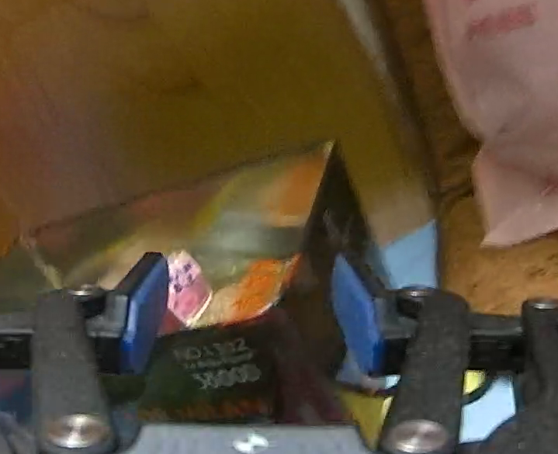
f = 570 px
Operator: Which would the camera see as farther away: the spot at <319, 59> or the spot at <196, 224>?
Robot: The spot at <319, 59>.
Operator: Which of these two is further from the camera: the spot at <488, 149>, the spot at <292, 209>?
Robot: The spot at <488, 149>.
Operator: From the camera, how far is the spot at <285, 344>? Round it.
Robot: ~6 inches.
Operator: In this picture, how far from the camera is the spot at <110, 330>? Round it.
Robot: ~4 inches.
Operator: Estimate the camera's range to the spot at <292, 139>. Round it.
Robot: ~13 inches.
